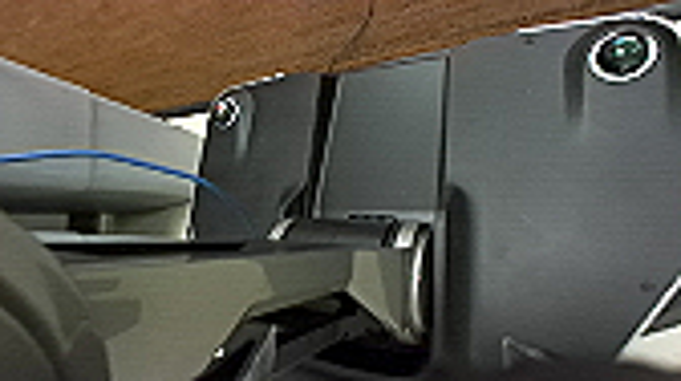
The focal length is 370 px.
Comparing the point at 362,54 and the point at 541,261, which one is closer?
the point at 541,261

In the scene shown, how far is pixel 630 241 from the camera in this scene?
0.348m

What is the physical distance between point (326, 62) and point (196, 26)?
1.596ft

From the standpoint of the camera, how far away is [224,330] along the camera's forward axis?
169mm

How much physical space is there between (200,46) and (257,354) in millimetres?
1098

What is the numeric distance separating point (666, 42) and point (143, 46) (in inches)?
51.18

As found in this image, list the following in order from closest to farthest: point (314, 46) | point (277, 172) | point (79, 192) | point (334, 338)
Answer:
point (334, 338), point (277, 172), point (79, 192), point (314, 46)

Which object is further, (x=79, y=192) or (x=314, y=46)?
(x=314, y=46)

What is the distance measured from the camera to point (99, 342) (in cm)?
11.1

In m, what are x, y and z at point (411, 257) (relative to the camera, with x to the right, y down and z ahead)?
(0.067, 0.063, 0.344)

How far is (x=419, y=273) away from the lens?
34.2 centimetres

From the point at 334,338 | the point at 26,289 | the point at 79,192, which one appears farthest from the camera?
the point at 79,192

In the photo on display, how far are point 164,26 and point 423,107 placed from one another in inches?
39.68

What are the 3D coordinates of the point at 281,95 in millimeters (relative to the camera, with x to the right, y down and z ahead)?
(-91, -150, 577)

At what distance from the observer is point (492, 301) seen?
377mm

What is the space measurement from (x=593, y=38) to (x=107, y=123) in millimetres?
761

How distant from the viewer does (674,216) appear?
33.6cm

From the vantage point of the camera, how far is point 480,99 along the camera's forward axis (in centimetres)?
43.0

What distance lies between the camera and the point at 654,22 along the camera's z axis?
1.201 ft

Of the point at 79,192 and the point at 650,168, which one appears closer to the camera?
the point at 650,168

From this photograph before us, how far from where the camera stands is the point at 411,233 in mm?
354

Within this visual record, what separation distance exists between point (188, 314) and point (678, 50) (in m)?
0.483

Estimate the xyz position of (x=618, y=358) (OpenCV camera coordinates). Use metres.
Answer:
(0.248, 0.151, 0.326)
